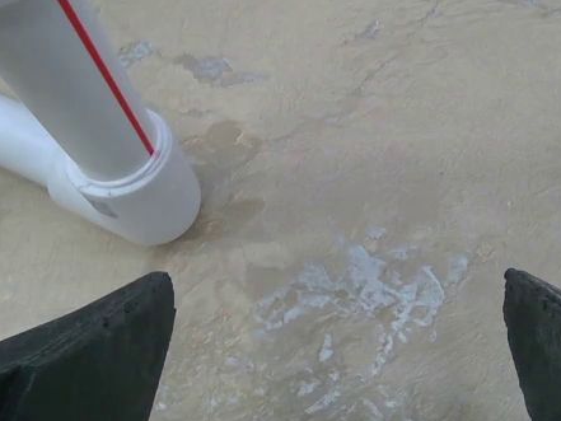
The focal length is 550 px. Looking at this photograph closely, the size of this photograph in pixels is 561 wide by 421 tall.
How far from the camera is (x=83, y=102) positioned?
134mm

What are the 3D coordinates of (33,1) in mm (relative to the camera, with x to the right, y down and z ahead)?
(-45, -39, 106)

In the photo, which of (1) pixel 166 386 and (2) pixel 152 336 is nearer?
(2) pixel 152 336

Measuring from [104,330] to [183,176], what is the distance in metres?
0.083

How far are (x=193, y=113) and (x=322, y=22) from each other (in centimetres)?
7.4

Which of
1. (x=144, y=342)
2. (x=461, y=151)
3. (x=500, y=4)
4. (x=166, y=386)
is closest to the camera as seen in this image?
(x=144, y=342)

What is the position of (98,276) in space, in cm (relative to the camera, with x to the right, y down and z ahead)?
(-6.5, 2.4, 21.1)

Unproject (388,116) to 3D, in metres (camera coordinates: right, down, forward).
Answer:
(0.045, -0.039, 0.226)

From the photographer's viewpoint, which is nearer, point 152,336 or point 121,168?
point 152,336

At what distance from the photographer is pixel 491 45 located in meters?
0.235

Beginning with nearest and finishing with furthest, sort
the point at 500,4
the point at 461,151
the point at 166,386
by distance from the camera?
the point at 166,386 → the point at 461,151 → the point at 500,4

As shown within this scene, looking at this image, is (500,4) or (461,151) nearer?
(461,151)

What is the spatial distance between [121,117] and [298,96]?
10.3cm

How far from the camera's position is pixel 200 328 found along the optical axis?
198 mm

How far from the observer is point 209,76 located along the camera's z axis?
0.806ft

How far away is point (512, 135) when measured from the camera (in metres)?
0.215

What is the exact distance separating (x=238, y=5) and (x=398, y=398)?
18.9 cm

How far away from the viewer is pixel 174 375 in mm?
192

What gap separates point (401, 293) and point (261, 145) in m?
0.082

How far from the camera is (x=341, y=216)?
0.209m

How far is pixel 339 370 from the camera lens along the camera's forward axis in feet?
0.607

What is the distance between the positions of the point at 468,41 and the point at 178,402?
0.189m

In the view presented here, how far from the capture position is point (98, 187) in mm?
168
